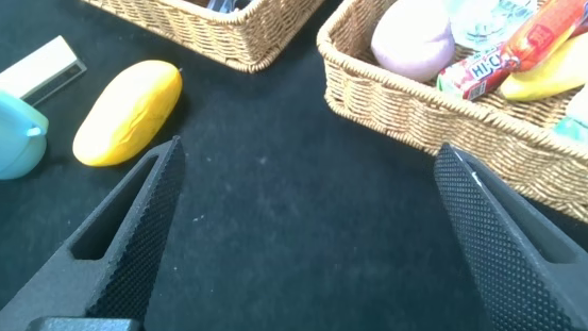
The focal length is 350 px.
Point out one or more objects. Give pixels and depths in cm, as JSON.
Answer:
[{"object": "oblong yellow fruit", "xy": [129, 113], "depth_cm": 29.8}]

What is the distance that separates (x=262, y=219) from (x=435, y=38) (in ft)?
0.63

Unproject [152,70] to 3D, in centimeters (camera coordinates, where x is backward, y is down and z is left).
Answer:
(-31.5, -8.7, 13.1)

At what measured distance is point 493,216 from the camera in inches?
3.58

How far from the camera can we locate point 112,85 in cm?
31.3

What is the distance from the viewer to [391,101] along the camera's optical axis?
250mm

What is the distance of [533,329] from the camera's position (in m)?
0.07

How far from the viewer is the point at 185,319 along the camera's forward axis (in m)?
0.24

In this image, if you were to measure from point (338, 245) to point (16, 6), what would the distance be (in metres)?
0.58

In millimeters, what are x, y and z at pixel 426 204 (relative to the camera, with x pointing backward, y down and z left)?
(-252, 29, -96)

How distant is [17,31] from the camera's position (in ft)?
1.51

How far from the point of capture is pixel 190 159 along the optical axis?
0.31 metres

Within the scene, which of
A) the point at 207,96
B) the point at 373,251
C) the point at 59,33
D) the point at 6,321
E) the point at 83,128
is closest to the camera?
the point at 6,321

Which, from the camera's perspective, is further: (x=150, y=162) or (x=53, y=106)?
(x=53, y=106)

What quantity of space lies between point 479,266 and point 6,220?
393mm

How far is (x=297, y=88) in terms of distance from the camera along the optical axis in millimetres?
325

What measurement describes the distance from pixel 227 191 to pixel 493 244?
22.5 centimetres

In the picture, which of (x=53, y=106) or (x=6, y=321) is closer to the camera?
(x=6, y=321)
